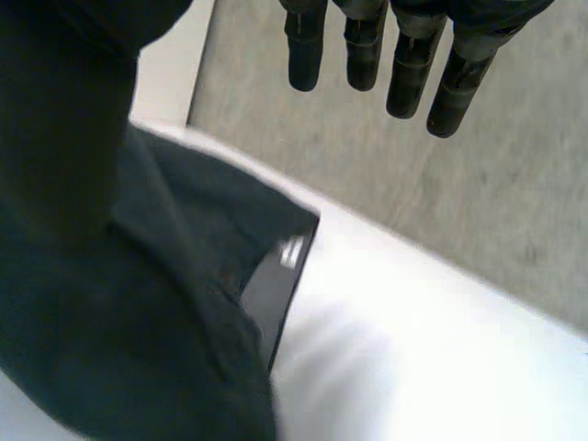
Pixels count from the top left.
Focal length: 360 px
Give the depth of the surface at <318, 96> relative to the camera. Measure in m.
Roughly 0.706 m
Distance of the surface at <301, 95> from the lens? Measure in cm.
Roughly 72.5 cm
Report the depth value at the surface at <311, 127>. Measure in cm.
Roughly 72.2 cm
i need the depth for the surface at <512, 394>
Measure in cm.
Roughly 32.3 cm
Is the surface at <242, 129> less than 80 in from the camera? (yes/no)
Yes
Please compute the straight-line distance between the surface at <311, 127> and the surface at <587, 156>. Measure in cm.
Roughly 44.2 cm
